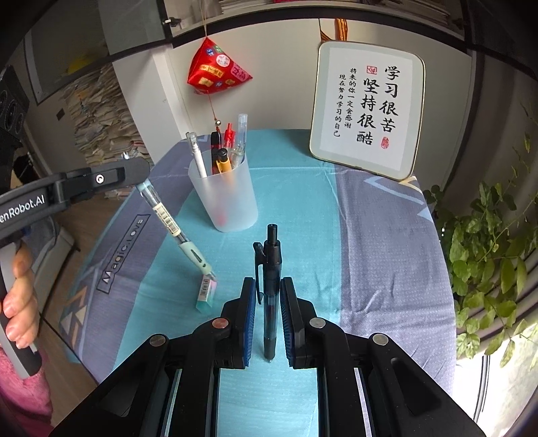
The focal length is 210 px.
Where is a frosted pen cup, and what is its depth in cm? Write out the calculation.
Position in the image: (227, 195)
Endpoints: (198, 195), (252, 184)
Apparent span = √((252 − 198)² + (195 − 184)²) = 55 px
True span ≈ 6.6 cm
Distance from the camera = focal length × true span ÷ apparent span = 210 × 6.6 ÷ 55 = 25.2 cm
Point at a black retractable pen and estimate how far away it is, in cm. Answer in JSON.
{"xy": [268, 255], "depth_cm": 11.3}
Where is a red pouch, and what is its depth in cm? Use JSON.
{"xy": [212, 72], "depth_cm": 44.2}
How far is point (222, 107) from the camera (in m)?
0.645
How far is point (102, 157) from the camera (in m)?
1.058
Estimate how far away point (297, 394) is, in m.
0.144
